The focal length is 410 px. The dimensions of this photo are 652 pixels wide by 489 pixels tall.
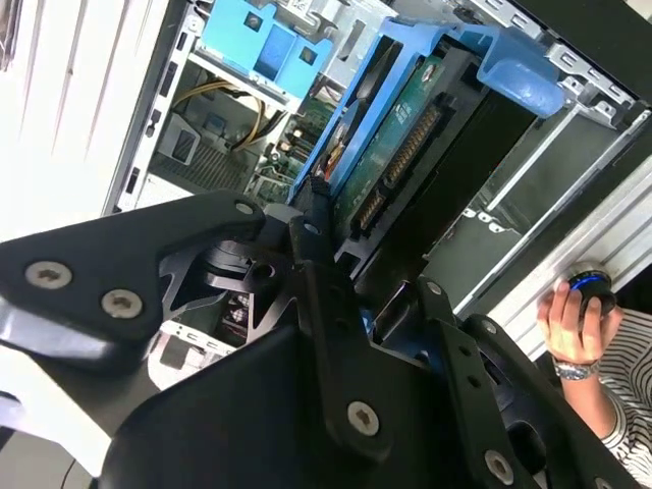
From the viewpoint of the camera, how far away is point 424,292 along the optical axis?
121mm

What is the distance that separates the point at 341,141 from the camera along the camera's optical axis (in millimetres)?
185

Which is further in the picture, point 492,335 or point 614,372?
point 614,372

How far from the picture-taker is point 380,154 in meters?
0.132

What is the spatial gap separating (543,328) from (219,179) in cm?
50.6

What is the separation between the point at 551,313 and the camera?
0.570 meters

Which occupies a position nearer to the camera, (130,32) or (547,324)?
(130,32)

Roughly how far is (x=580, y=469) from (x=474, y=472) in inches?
1.25

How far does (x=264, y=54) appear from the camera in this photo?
0.286 m

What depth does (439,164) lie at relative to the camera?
0.381ft

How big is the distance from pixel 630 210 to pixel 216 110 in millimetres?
540

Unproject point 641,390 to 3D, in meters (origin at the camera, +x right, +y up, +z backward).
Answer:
(0.629, -0.294, -0.792)

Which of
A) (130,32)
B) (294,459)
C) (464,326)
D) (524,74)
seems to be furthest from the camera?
(130,32)

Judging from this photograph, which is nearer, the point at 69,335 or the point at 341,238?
the point at 69,335

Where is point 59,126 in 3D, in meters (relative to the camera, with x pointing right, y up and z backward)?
(-0.320, 0.140, -0.484)

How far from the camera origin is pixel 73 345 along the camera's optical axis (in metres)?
0.062

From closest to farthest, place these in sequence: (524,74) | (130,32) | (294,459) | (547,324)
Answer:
1. (294,459)
2. (524,74)
3. (130,32)
4. (547,324)

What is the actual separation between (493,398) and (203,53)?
0.294 meters

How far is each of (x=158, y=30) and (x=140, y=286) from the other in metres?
0.266

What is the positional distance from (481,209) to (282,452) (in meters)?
0.338

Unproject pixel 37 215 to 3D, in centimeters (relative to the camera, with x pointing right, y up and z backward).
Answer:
(-39.3, 3.7, -54.8)

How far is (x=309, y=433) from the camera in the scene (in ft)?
0.208

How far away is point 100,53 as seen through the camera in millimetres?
442
